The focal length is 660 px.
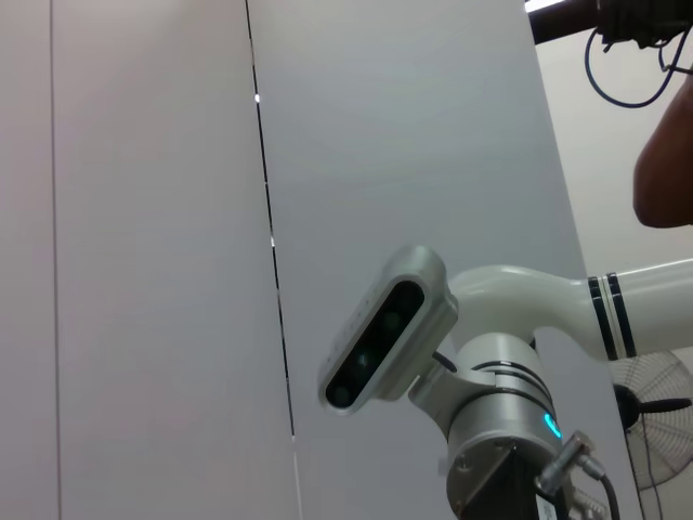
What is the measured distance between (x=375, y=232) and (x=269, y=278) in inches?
6.41

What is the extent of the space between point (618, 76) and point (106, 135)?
2.070m

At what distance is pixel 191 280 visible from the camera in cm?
75.6

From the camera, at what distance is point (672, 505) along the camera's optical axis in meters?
2.439

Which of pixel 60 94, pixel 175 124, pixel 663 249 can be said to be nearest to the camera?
pixel 60 94

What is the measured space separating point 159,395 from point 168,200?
0.730 ft

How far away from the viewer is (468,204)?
0.858 m

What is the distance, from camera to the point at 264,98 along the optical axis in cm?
100.4

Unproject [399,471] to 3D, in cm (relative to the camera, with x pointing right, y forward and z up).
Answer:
(7.5, 82.8, -26.1)

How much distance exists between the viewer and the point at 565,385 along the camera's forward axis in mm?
779

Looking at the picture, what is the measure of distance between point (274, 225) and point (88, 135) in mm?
344

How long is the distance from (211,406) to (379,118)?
17.96 inches

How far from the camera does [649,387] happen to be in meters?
2.329

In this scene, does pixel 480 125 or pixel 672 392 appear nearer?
pixel 480 125

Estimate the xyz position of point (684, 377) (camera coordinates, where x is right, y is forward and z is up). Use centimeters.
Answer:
(118.8, 229.3, -39.5)

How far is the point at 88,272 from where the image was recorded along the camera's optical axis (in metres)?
0.611

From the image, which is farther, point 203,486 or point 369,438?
point 369,438

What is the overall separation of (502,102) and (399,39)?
18.3cm

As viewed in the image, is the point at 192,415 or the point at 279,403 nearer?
the point at 192,415

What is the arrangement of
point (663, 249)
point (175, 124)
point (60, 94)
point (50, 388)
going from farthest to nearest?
point (663, 249) > point (175, 124) > point (60, 94) > point (50, 388)

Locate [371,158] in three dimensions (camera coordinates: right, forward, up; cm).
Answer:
(4.6, 92.1, 14.6)

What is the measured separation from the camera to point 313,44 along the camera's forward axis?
3.261 feet

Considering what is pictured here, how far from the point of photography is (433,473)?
2.664ft
